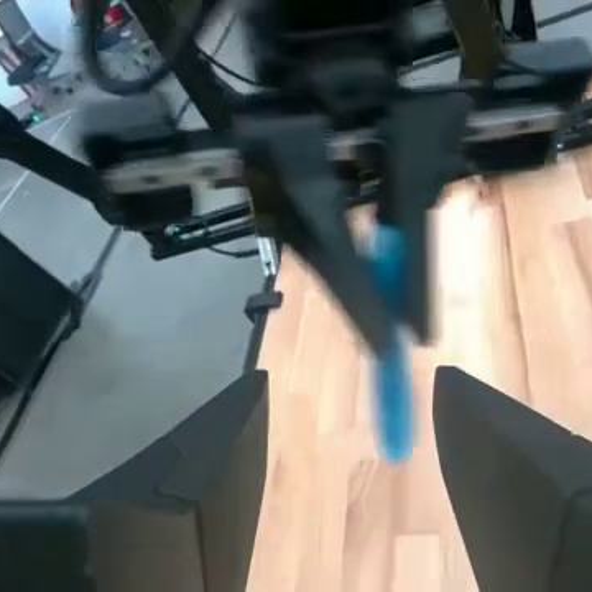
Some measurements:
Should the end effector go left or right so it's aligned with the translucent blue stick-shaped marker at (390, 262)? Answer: Right
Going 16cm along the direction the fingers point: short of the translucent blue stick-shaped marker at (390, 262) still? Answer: No
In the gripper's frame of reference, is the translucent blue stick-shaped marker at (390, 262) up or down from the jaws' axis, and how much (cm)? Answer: 0.5cm up
